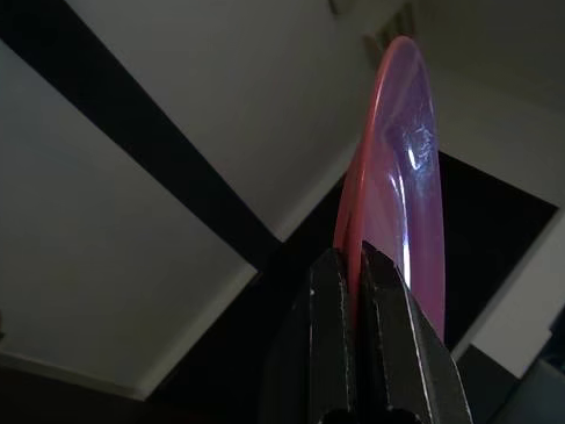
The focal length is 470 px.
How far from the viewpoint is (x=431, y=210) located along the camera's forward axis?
226 millimetres

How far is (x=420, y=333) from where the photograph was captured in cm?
7.9

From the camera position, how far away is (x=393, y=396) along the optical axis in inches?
2.72

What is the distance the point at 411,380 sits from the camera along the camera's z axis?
0.072 m

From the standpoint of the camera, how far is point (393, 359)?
7.4 centimetres

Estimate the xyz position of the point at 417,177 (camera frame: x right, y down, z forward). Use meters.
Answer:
(0.063, -0.016, 0.216)

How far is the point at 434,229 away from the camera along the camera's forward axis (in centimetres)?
23.1

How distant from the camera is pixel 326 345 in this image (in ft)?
0.248

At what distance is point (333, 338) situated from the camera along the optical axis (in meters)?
0.077

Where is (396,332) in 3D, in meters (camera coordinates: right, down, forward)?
(0.019, 0.020, 0.078)

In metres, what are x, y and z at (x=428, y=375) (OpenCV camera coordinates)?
(0.023, 0.025, 0.072)

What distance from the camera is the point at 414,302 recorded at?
0.084 metres
